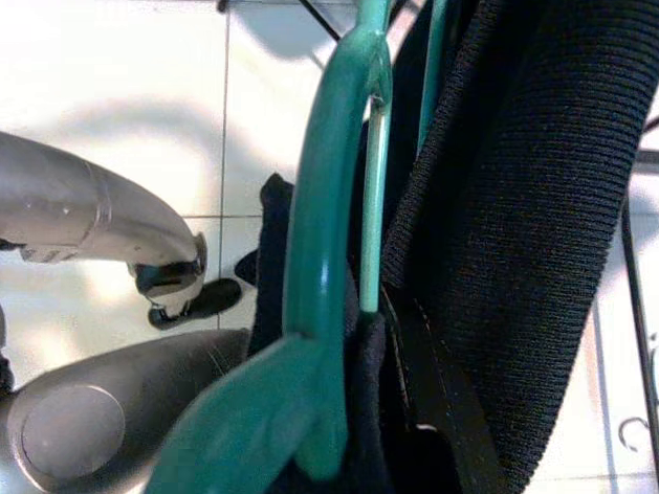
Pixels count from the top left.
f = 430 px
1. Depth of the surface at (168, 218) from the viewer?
About 47.0 centimeters
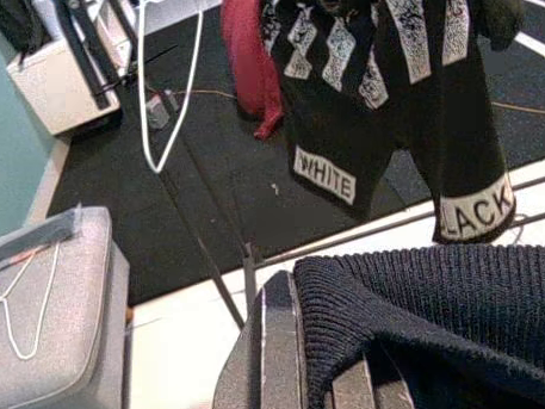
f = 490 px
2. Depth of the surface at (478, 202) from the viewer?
About 64.8 centimeters
